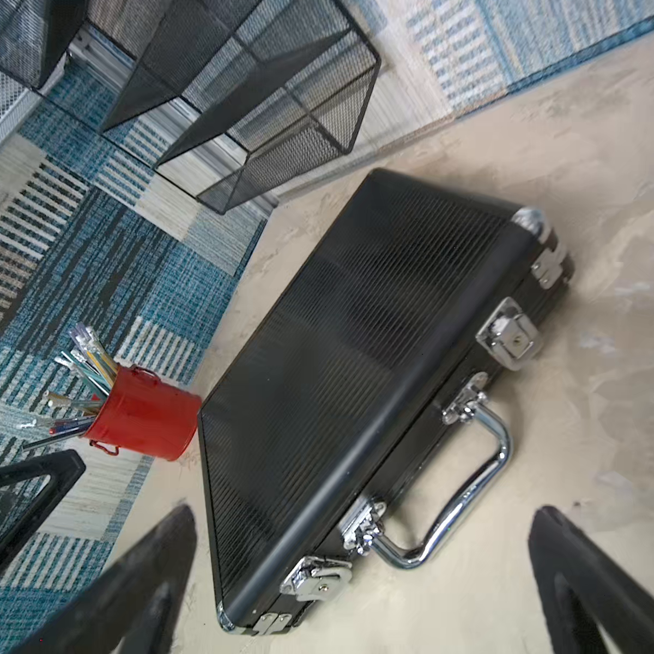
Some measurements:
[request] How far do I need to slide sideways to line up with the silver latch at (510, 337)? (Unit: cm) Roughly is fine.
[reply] right: 8
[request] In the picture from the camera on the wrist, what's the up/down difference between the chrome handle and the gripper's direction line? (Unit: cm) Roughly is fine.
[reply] down: 12
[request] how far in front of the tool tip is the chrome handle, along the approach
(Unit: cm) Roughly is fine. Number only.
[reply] 8
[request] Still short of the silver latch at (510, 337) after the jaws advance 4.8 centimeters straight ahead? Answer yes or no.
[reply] Yes.
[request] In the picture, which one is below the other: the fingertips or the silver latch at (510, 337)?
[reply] The fingertips.
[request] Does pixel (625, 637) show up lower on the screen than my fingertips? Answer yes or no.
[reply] Yes.
